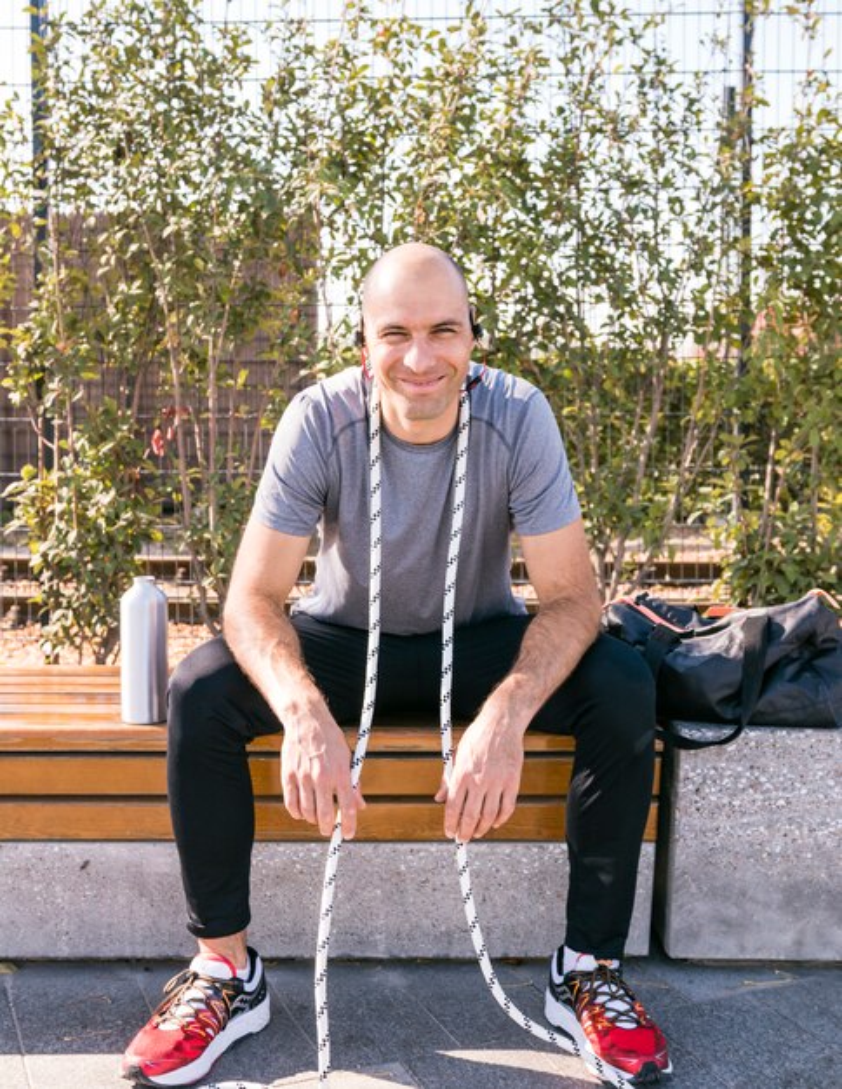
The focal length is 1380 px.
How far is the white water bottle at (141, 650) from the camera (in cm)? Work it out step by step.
Endpoints: (145, 575), (145, 725)
True span ≈ 30.5 cm
Span in pixels = 725 − 575 = 150 px
Distance from the camera = focal length × true span ÷ span in pixels = 1380 × 30.5 ÷ 150 = 280.6 cm
